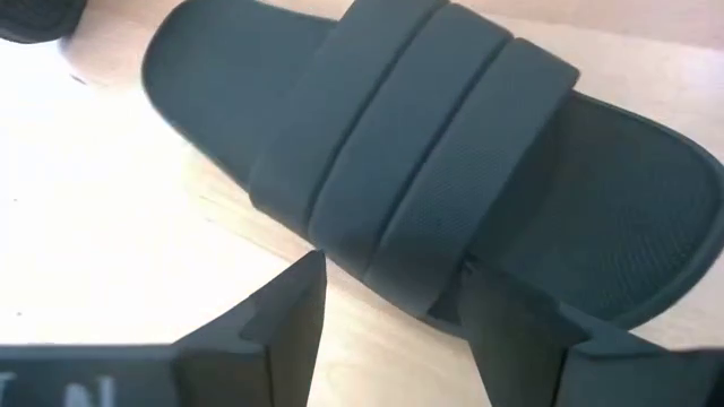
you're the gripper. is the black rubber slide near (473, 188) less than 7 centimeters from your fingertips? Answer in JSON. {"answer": true}
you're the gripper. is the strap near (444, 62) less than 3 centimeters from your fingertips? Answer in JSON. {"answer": false}
